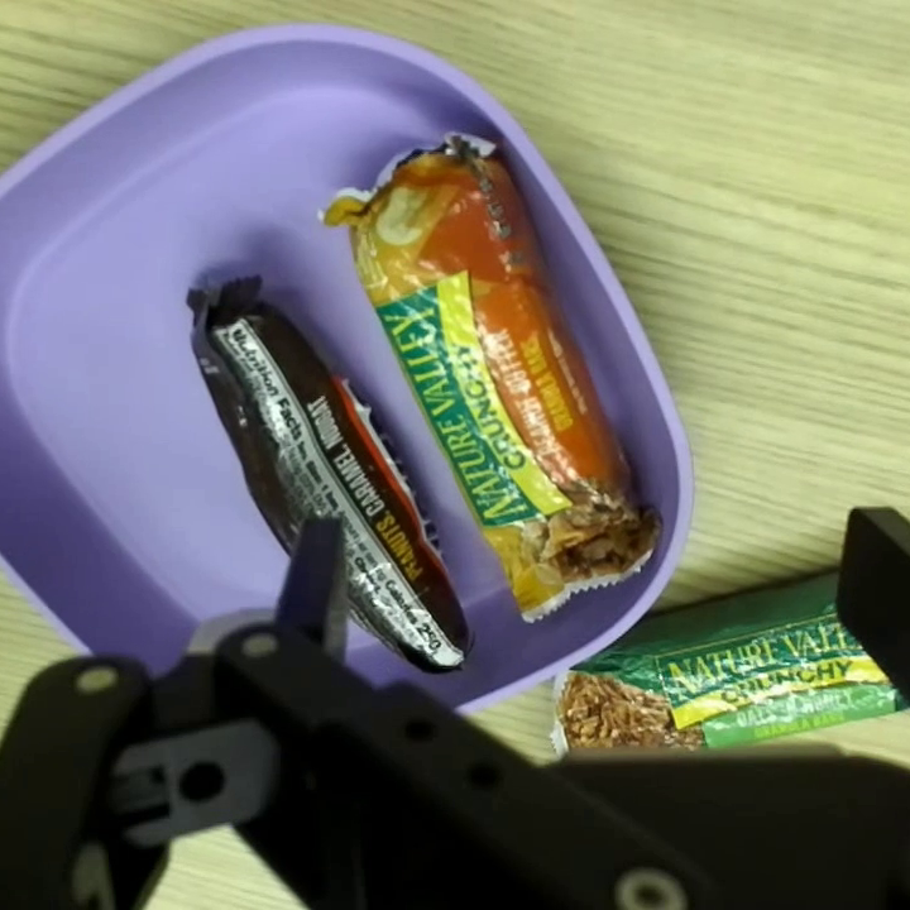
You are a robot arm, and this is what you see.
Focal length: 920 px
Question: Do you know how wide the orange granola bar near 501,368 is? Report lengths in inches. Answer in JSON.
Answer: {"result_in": 1.6}

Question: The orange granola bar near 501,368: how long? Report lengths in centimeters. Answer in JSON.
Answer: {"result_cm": 12.0}

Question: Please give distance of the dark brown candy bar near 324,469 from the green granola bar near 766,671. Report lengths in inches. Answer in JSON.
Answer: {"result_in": 5.3}

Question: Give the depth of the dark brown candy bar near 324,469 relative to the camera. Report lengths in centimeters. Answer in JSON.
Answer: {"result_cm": 23.9}

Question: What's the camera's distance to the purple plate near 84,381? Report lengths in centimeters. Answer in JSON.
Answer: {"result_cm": 26.4}

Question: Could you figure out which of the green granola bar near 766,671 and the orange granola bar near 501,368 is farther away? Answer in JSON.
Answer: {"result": "green granola bar"}

